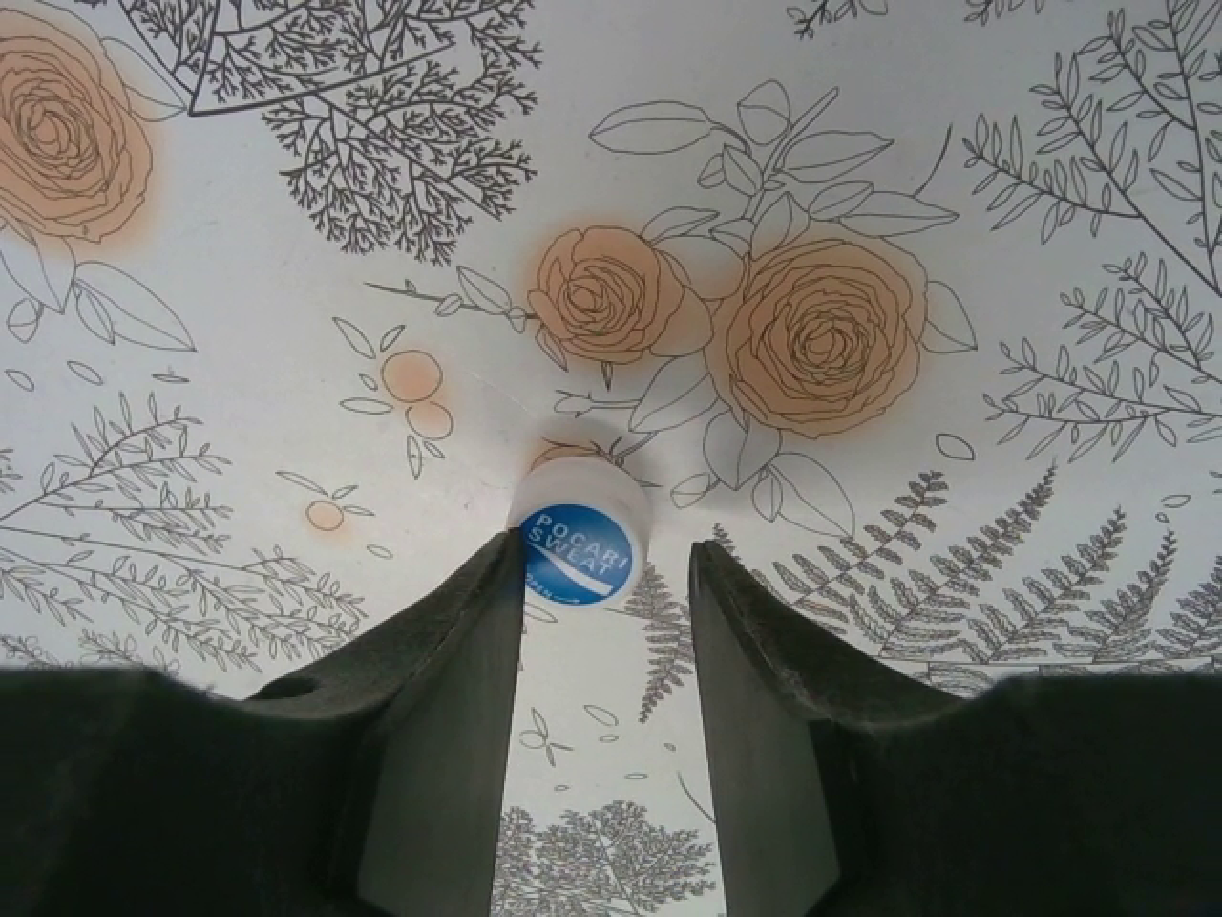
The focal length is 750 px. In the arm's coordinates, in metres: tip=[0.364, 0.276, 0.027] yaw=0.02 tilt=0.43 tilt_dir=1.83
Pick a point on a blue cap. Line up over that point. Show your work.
Blue cap: at (579, 532)
Spot straight below the gripper: (605, 552)
Offset right in the image ~ -0.005 m
Offset up in the image ~ 0.007 m
Image right, in the arm's axes = (cos(yaw), sin(yaw)) = (cos(0.02), sin(0.02)) = (1.000, 0.020)
Image up, in the arm's axes = (-sin(yaw), cos(yaw)) = (-0.020, 1.000)
Move = offset right * image right + offset up * image up = -0.005 * (1.000, 0.020) + 0.007 * (-0.020, 1.000) = (-0.005, 0.007) m
New position = tip + move = (0.364, 0.276) + (-0.005, 0.007) = (0.359, 0.283) m
Distance to move = sqrt((-0.005)**2 + 0.007**2) = 0.009 m
Lined up before moving (within 0.02 m)? 0.009 < 0.02, so yes
